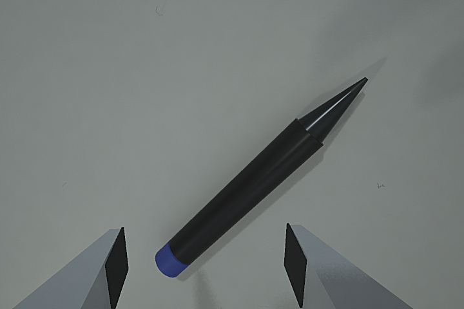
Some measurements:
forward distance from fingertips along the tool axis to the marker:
42 mm
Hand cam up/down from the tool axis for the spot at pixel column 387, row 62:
Up
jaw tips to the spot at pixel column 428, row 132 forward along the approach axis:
42 mm
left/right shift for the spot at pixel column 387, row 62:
Right 80 mm
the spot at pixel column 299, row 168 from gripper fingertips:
72 mm
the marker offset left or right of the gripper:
Right 23 mm
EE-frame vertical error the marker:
Up 6 mm
